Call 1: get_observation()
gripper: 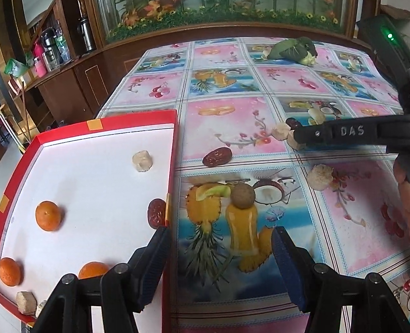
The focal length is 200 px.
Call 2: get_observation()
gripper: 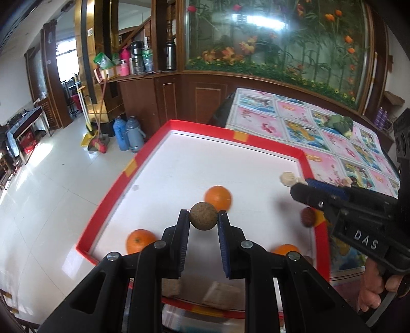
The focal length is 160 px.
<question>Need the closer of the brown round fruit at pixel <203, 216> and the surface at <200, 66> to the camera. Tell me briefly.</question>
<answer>The brown round fruit at pixel <203, 216>, I think.</answer>
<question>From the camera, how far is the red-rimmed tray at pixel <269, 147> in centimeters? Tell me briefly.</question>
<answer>Its depth is about 26.9 cm.</answer>
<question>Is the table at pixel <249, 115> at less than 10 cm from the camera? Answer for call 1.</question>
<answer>no</answer>
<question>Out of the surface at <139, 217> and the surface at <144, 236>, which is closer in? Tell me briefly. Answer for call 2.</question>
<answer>Closer: the surface at <144, 236></answer>
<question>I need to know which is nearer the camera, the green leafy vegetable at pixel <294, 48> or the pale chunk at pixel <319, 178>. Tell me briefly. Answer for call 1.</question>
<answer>Going with the pale chunk.</answer>
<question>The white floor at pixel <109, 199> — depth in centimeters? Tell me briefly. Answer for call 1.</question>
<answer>It's about 19.0 cm away.</answer>
